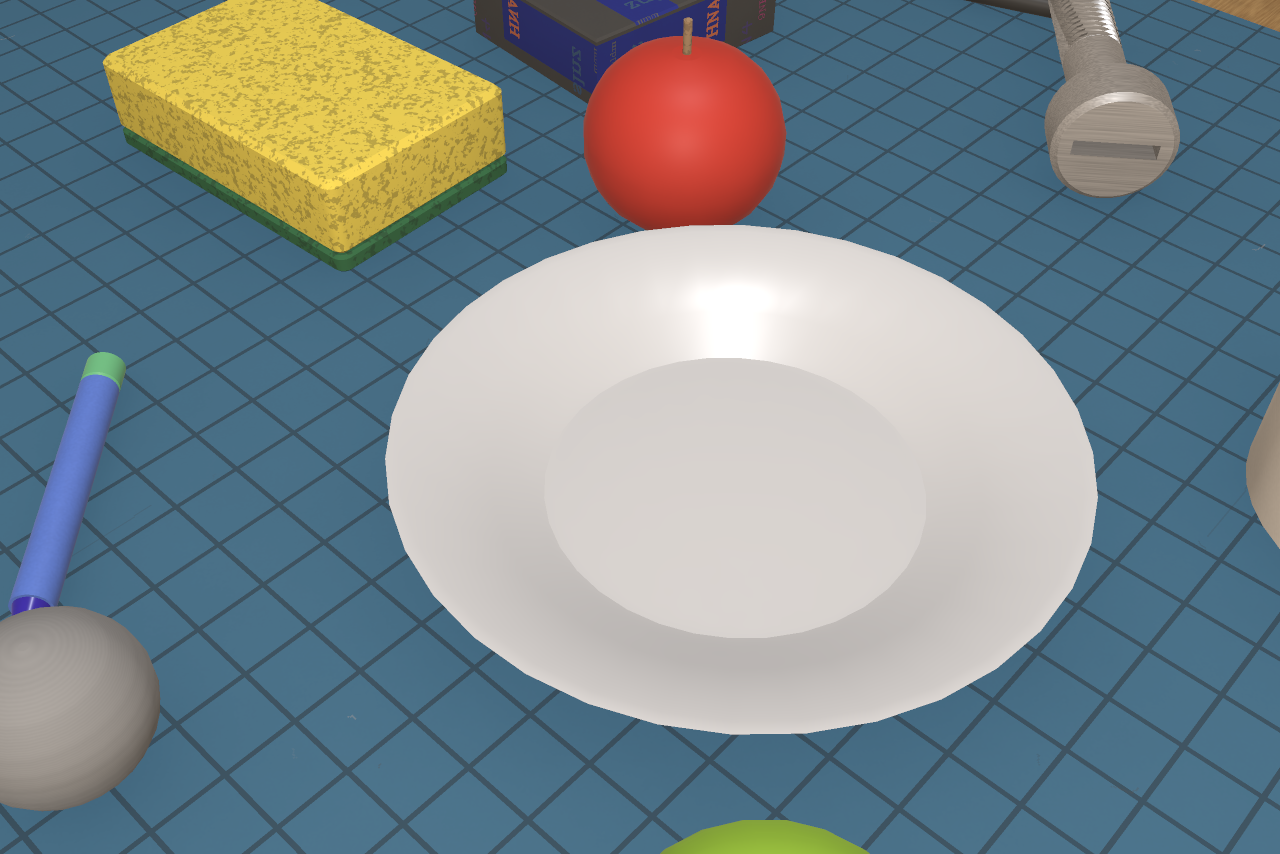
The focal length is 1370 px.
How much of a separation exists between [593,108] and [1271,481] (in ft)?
0.68

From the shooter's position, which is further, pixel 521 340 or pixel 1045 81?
pixel 1045 81

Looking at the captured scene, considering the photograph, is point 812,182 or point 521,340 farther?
point 812,182

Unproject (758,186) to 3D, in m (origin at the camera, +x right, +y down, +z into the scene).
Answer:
(0.034, -0.069, 0.394)

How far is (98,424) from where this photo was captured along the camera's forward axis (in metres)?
0.35

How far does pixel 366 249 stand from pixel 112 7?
0.19 m

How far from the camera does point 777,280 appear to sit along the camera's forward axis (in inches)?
14.91

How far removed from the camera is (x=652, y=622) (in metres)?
0.31

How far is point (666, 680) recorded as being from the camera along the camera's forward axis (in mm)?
284

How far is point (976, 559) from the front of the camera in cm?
31.3

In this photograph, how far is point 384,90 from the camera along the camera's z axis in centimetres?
41.7

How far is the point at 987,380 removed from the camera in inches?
13.74

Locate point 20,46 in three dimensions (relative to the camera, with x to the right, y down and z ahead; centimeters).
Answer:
(-22.4, -13.7, 49.6)

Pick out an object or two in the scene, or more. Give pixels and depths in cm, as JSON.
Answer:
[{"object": "sponge", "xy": [310, 122], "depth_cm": 40.4}, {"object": "bolt", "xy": [1105, 108], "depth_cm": 40.9}]

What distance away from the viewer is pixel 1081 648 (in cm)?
30.9

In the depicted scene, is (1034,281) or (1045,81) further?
(1045,81)

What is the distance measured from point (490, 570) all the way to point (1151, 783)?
147mm

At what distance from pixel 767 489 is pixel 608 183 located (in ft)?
0.36
